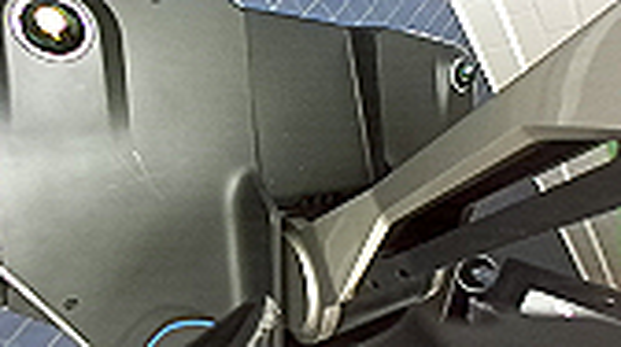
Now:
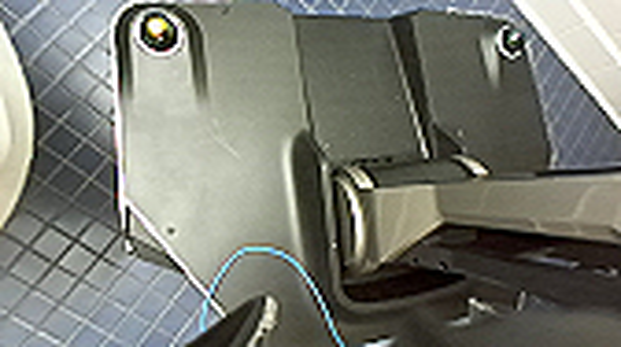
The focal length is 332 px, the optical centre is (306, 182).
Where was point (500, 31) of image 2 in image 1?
[455, 63]
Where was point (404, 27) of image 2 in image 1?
[367, 47]
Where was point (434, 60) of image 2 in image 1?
[393, 89]
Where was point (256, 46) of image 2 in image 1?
[197, 55]
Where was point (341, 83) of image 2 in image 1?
[294, 103]
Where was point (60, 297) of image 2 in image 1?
out of view
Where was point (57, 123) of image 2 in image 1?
out of view
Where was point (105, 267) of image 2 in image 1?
out of view
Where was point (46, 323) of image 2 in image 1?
out of view
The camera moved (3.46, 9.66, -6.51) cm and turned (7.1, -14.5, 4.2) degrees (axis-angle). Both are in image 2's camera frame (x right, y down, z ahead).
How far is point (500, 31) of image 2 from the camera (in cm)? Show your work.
Same point in image 1: (455, 63)
Lens distortion: small
Without the rotation = (455, 63) rotated by (-7.1, 14.5, -4.2) degrees = (553, 78)
Shift in x = 553 - 500 = 53 px
Pixels from centre = 553 - 306 = 247 px
Depth = (focal length * move right - pixels from centre * move ahead) / shift = (332 * 3.46 - 247 * (-6.51)) / 53 = (1148.72 - (-1607.97)) / 53 = 2756.69 / 53 = 52.0 cm
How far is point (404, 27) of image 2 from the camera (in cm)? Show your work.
Same point in image 1: (367, 47)
Lens distortion: small
Without the rotation = (367, 47) rotated by (-7.1, 14.5, -4.2) degrees = (446, 77)
Shift in y = 77 - 27 = 50 px
Pixels from centre = 77 - 182 = -105 px
Depth = (focal length * move down - pixels from centre * move ahead) / shift = (332 * 9.66 - (-105) * (-6.51)) / 50 = (3207.12 - 683.55) / 50 = 2523.57 / 50 = 50.5 cm
